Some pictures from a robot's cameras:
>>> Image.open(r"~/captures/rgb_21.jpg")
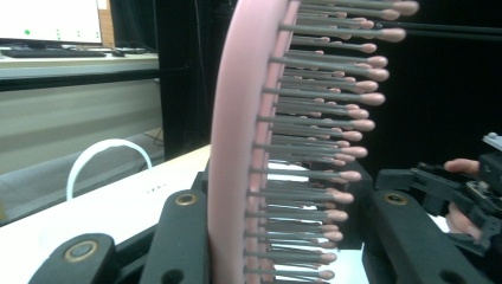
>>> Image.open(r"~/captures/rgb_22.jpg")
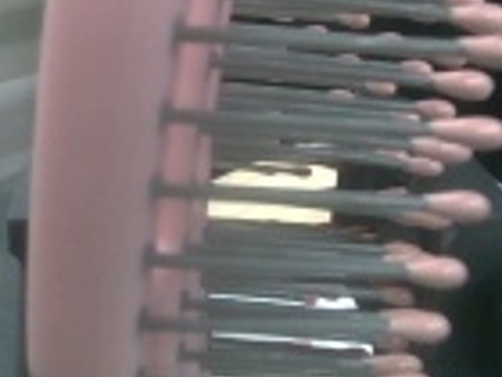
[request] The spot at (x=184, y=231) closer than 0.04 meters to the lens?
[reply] no
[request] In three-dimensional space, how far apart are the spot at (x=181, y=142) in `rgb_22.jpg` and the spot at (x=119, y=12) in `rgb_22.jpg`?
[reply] 0.01 meters
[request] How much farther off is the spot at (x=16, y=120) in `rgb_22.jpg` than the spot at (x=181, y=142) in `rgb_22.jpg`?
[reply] 1.84 meters
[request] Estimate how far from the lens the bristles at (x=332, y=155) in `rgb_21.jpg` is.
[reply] 0.07 meters
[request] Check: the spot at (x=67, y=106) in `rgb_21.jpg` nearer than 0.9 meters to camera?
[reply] no
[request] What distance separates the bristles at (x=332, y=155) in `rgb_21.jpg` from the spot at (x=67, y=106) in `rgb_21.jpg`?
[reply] 1.58 meters
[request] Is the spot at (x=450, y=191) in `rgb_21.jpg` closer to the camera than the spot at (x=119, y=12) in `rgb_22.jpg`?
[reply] no
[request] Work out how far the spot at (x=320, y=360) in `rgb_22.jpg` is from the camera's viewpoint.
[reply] 0.08 meters
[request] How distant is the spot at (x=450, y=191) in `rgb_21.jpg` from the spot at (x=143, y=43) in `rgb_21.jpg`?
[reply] 2.20 meters
